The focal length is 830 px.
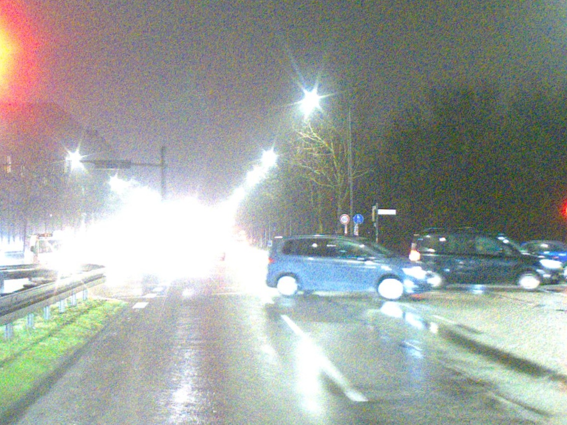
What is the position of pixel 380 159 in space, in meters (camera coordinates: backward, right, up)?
(-53.79, 6.18, 3.21)

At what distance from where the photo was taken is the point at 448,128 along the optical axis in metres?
71.1

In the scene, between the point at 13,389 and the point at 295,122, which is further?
the point at 295,122

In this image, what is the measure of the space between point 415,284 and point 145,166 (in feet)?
86.5

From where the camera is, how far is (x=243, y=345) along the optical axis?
12.4 metres

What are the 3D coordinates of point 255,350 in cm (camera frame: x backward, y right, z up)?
(-1204, -42, -191)

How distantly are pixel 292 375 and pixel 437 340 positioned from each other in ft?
14.0

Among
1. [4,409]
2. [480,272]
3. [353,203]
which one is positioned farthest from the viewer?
[353,203]

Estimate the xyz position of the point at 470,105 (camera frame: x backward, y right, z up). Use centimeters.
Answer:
(-7058, 1548, 843)

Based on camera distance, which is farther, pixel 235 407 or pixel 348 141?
pixel 348 141

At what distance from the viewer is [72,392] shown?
8518mm

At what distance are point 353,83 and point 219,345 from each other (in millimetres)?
45469

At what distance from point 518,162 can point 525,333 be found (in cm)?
4286

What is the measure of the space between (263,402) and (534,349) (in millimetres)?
5796

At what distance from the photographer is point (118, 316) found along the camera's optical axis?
15271mm

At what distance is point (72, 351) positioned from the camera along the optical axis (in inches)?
417

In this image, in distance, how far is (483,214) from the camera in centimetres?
6255

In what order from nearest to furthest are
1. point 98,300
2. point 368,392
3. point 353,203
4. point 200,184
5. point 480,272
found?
point 368,392 → point 98,300 → point 480,272 → point 200,184 → point 353,203

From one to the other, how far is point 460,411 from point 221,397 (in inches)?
91.1

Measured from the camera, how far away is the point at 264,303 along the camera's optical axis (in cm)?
2050

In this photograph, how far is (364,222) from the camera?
2095 inches

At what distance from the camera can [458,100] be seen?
71.3 metres

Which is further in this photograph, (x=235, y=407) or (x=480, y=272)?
(x=480, y=272)
